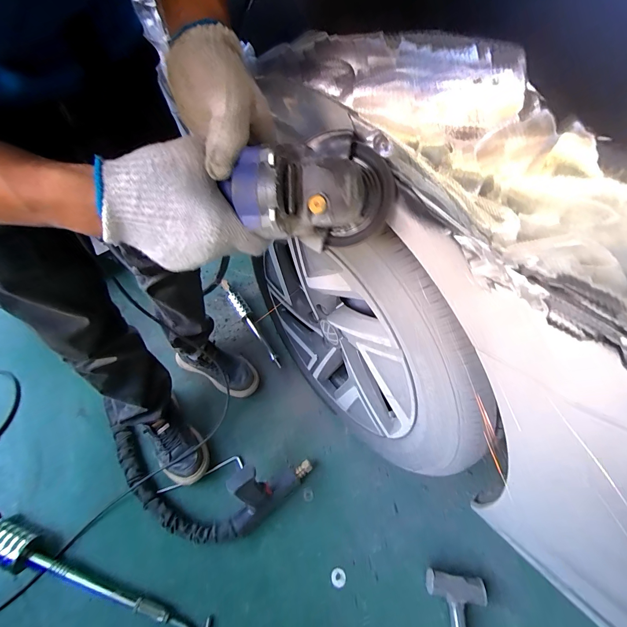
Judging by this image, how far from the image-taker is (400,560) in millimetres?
748

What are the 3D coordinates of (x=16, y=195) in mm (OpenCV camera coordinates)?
(-203, -81, 208)

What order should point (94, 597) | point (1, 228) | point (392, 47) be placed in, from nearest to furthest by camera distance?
point (392, 47), point (1, 228), point (94, 597)

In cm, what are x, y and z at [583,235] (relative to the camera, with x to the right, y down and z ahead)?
(16.8, -5.0, 20.6)

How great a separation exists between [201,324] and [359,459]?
529 mm

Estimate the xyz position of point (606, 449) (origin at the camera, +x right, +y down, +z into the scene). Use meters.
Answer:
(0.222, 0.102, 0.265)

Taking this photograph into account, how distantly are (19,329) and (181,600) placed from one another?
993 mm

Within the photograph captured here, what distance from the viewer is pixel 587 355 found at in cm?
24.0

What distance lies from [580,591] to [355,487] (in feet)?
1.474

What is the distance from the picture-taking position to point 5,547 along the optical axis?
652 millimetres

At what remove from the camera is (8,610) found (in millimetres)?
659

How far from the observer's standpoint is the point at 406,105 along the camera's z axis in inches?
9.73

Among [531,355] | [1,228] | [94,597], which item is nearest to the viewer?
[531,355]

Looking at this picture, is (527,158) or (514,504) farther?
(514,504)

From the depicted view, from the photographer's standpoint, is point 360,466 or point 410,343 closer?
point 410,343

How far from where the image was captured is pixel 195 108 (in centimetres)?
25.6

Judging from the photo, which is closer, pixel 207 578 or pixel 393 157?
pixel 393 157

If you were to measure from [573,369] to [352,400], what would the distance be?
49.9 cm

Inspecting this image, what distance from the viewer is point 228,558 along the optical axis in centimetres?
72.4

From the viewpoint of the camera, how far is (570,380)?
257 mm

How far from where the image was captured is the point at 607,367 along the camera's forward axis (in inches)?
9.26

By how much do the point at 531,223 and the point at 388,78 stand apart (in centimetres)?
15.8

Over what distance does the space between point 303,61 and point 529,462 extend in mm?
452
